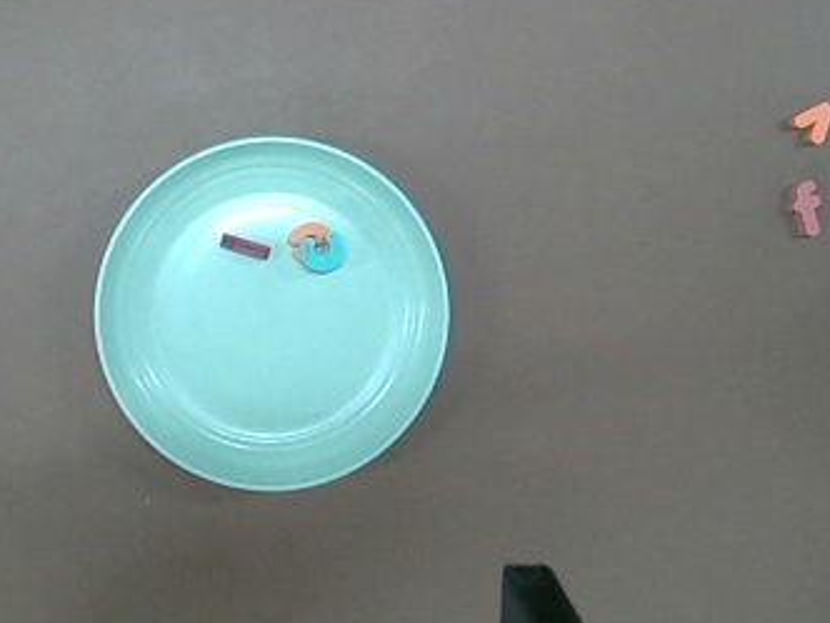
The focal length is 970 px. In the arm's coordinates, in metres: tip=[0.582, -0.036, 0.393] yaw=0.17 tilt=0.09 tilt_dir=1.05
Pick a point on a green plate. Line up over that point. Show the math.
Green plate: pixel (268, 371)
Where the gripper would land: (225, 313)
Gap right in the picture: about 0.024 m
Gap up in the picture: about -0.033 m
Picture right, in the arm's axes = (cos(yaw), sin(yaw)) = (cos(0.17), sin(0.17)) = (0.986, 0.169)
Picture up, in the arm's axes = (-sin(yaw), cos(yaw)) = (-0.169, 0.986)
Move = gap right * picture right + gap up * picture up = 0.024 * (0.986, 0.169) + (-0.033) * (-0.169, 0.986) = (0.029, -0.028) m
Target = tip + move = (0.582, -0.036) + (0.029, -0.028) = (0.611, -0.064) m
Length of the move = sqrt(0.029^2 + (-0.028)^2) = 0.040 m
Lined up before moving (within 0.02 m)? 0.040 >= 0.02, so no
